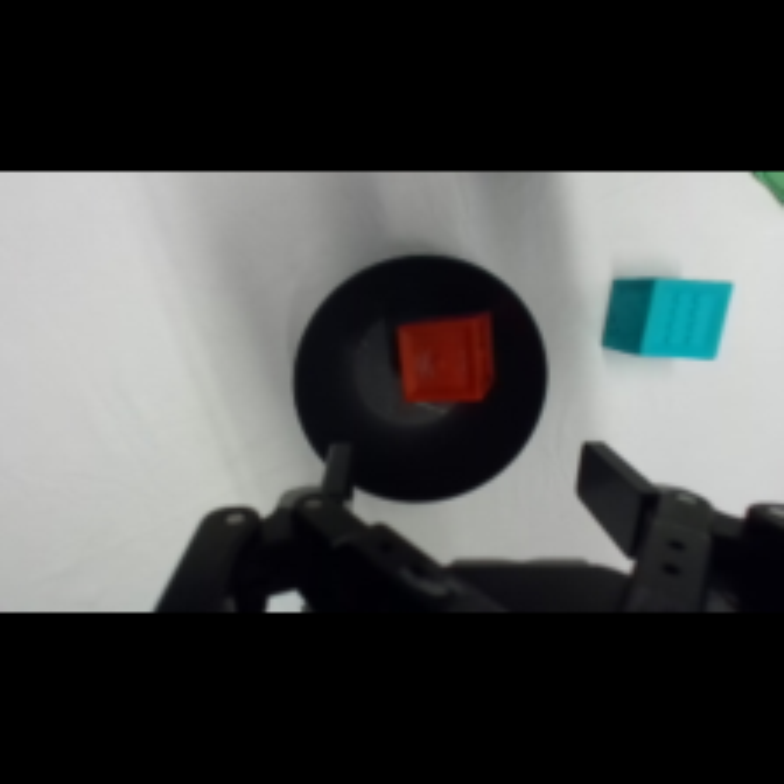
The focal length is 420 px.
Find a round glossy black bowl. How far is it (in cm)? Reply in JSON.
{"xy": [348, 372], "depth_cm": 33.5}
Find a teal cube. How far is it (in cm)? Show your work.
Pixel: (649, 316)
Edge pixels: (665, 353), (670, 280)
Size in pixels = √((670 - 665)² + (353 - 280)²) = 73 px
Actual size ≈ 5.0 cm
Depth = focal length · actual size / size in pixels = 420 · 5.0 / 73 = 28.8 cm
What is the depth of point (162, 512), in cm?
36.8
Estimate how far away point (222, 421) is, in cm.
35.1
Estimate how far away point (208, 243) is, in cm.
31.9
